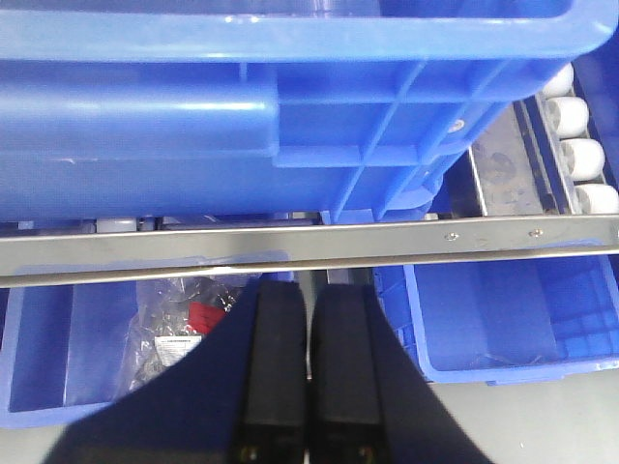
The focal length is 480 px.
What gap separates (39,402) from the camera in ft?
2.106

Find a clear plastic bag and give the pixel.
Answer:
(179,324)

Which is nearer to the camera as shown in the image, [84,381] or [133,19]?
[133,19]

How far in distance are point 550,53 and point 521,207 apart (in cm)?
16.4

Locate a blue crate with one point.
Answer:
[290, 107]

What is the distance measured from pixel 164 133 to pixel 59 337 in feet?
2.203

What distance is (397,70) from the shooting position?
156mm

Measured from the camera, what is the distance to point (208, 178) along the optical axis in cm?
22.3

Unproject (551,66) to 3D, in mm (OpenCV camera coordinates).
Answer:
(86, -50, 165)

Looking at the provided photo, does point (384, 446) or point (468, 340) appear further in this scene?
point (468, 340)

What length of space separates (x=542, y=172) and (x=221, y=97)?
245 mm

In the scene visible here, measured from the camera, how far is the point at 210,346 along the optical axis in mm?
90

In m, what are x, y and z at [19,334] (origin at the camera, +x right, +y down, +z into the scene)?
(-0.349, 0.154, 0.601)

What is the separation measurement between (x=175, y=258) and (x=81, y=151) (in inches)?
6.19

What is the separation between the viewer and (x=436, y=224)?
0.283 meters

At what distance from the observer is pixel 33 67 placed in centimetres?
13.4

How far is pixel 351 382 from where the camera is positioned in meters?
0.084

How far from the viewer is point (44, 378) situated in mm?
661

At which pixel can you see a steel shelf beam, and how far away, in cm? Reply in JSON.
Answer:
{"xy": [310, 242], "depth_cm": 29.1}

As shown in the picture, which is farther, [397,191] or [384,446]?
[397,191]
